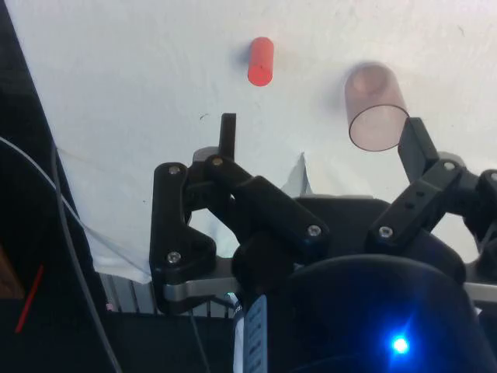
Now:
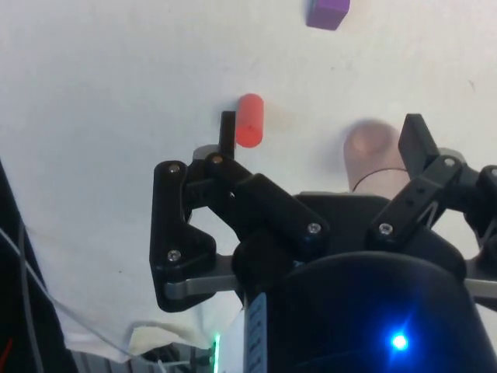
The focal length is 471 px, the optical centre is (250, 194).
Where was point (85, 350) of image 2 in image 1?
[111, 273]
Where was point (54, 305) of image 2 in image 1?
[85, 231]
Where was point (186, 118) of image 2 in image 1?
[204, 60]
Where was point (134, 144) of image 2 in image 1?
[157, 83]
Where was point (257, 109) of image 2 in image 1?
[267, 52]
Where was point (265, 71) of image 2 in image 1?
[275, 16]
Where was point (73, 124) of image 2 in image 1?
[103, 65]
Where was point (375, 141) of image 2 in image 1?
[373, 82]
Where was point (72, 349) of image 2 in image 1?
[100, 272]
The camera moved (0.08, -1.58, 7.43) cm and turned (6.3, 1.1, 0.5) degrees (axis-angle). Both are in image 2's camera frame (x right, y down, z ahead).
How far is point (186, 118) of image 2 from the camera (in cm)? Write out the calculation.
Match in image 1: (204, 60)
Lens distortion: small
Without the rotation = (204, 60) rotated by (-6.3, -1.1, -0.5) degrees = (195, 115)
Parallax in x = 195 − 186 = 9 px, too small to triangulate
Estimated depth ≈ 52.8 cm
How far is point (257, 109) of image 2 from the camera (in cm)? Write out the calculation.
Match in image 1: (267, 52)
Lens distortion: small
Without the rotation = (267, 52) rotated by (-6.3, -1.1, -0.5) degrees = (257, 107)
Parallax in y = 107 − 109 = -2 px, too small to triangulate
Estimated depth ≈ 48.7 cm
